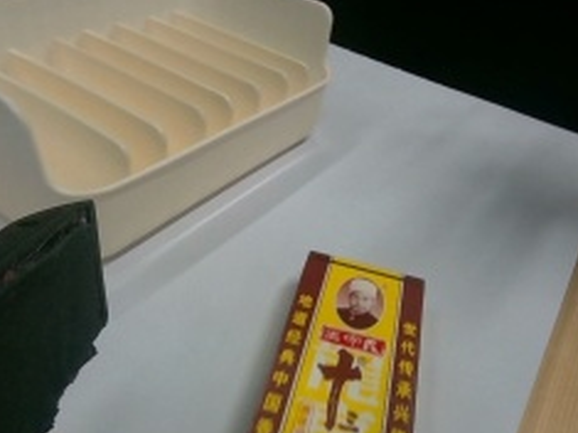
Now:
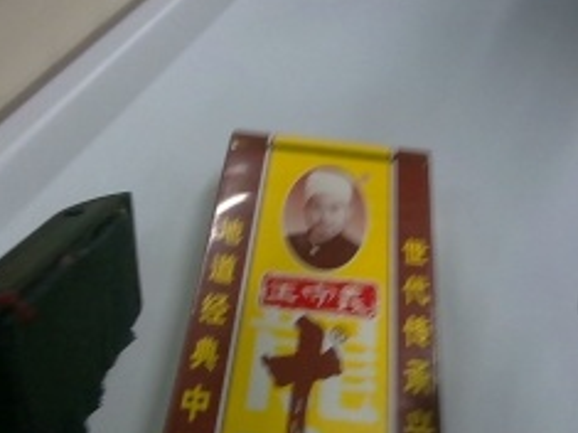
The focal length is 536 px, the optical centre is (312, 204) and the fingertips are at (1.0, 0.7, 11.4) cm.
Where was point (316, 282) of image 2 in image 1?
[351, 334]
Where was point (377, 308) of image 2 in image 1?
[384, 353]
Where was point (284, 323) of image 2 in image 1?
[331, 350]
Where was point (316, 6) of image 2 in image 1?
[364, 189]
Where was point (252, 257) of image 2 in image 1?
[316, 315]
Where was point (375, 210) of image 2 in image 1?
[389, 304]
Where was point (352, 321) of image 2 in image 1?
[370, 356]
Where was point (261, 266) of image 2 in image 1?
[321, 321]
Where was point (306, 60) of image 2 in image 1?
[354, 221]
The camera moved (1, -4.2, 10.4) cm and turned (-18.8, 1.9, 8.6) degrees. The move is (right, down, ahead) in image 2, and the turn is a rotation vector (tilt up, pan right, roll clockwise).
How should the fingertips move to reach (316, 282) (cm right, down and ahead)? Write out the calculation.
Same point in image 1: (351, 334)
Lens distortion: small
Without the rotation = (351, 334) rotated by (18.8, -1.9, -8.6) degrees = (338, 150)
Parallax in y = 150 - 282 = -132 px
Pixels from centre = 150 - 204 = -54 px
Depth = (focal length * move down - pixels from centre * move ahead) / parallax = (536 * (-4.2) - (-54) * 10.4) / (-132) = (-2251.2 - (-561.6)) / (-132) = -1689.6 / (-132) = 12.8 cm
Right of the camera = (x - centre x) * depth / focal length = (316 - 312) * 12.8 / 536 = 0.1 cm
Down from the camera = (y - centre y) * depth / focal length = (282 - 204) * 12.8 / 536 = 1.9 cm
From the fingertips = (right, down, depth) - fingertips = (0.1, 1.9, 12.8) - (1.0, 0.7, 11.4) = (-0.9, 1.2, 1.4) cm
Between the fingers? maybe
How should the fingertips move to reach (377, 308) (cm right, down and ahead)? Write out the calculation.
Same point in image 1: (384, 353)
Lens distortion: small
Without the rotation = (384, 353) rotated by (18.8, -1.9, -8.6) degrees = (372, 163)
Parallax in y = 163 - 308 = -145 px
Pixels from centre = 163 - 204 = -41 px
Depth = (focal length * move down - pixels from centre * move ahead) / parallax = (536 * (-4.2) - (-41) * 10.4) / (-145) = (-2251.2 - (-426.4)) / (-145) = -1824.8 / (-145) = 12.6 cm
Right of the camera = (x - centre x) * depth / focal length = (377 - 312) * 12.6 / 536 = 1.5 cm
Down from the camera = (y - centre y) * depth / focal length = (308 - 204) * 12.6 / 536 = 2.4 cm
From the fingertips = (right, down, depth) - fingertips = (1.5, 2.4, 12.6) - (1.0, 0.7, 11.4) = (0.5, 1.7, 1.2) cm
Between the fingers? no
